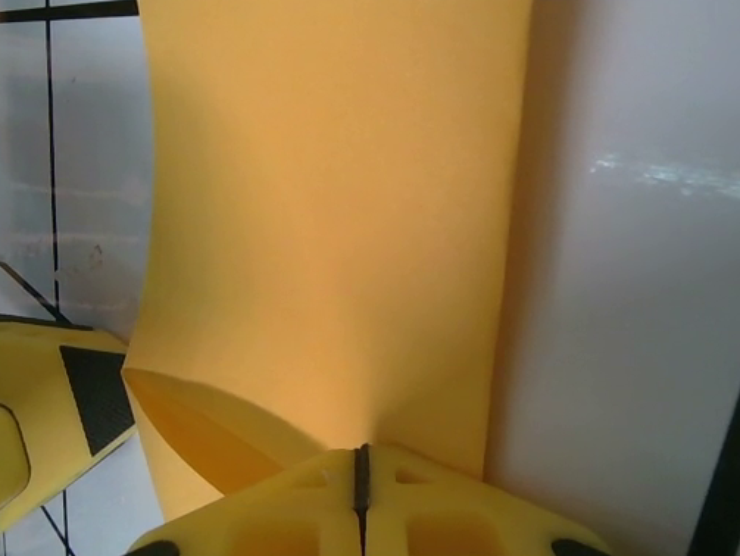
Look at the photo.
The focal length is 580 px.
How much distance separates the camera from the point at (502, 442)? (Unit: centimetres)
about 8.0 centimetres

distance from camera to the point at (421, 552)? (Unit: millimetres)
about 72 millimetres

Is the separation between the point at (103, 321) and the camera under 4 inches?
no

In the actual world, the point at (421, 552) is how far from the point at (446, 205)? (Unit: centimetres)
about 4.4 centimetres

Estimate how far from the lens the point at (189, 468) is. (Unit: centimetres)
about 12.0 centimetres

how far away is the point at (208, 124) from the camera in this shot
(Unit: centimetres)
about 11.0 centimetres

